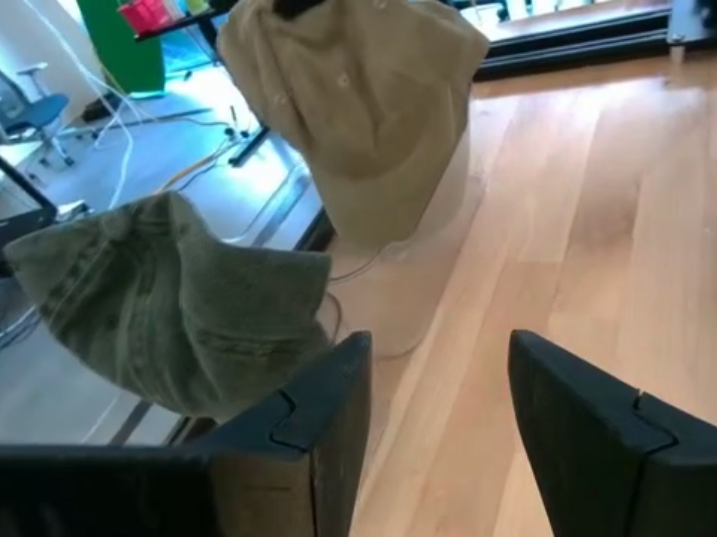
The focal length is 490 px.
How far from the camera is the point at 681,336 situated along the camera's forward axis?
0.295 metres

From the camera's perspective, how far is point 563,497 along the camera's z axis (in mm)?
79

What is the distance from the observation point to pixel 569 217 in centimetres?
40.5

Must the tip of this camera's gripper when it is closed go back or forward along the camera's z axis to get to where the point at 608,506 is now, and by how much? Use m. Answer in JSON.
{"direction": "back", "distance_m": 0.043}

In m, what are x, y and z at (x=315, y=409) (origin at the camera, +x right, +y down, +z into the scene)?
(-0.006, 0.021, 0.072)

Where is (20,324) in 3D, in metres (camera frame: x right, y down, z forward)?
(-1.695, 0.282, 2.515)

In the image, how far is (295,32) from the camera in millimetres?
339

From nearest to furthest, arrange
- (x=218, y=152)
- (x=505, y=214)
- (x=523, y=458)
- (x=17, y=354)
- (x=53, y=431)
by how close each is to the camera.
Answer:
(x=523, y=458), (x=505, y=214), (x=53, y=431), (x=17, y=354), (x=218, y=152)

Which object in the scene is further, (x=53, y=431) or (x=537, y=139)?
(x=53, y=431)

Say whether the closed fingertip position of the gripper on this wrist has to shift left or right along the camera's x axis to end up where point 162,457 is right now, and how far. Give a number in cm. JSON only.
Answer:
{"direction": "left", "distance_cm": 3.2}

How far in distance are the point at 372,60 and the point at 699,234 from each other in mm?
272

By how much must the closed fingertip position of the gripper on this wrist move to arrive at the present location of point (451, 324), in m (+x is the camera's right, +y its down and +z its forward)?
(0.057, 0.024, 0.268)

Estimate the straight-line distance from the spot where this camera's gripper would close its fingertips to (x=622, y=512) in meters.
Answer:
0.051

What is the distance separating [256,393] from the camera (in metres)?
0.258

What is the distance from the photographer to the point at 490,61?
625 mm

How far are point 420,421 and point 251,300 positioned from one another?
0.157m

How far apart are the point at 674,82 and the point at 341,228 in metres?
0.374

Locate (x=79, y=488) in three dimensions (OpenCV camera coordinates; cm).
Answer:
(-2.0, 1.6, 3.6)

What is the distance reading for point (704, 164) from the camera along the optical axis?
0.385 meters

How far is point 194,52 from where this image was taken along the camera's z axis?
402.6 cm

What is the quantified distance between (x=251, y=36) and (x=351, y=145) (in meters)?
0.103

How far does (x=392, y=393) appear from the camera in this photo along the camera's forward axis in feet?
1.164

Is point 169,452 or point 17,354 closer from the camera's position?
point 169,452

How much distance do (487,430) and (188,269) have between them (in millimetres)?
206

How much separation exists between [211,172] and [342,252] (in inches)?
104.13

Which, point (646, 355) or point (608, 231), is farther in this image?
point (608, 231)

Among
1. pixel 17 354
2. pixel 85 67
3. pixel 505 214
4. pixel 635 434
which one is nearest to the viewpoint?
pixel 635 434
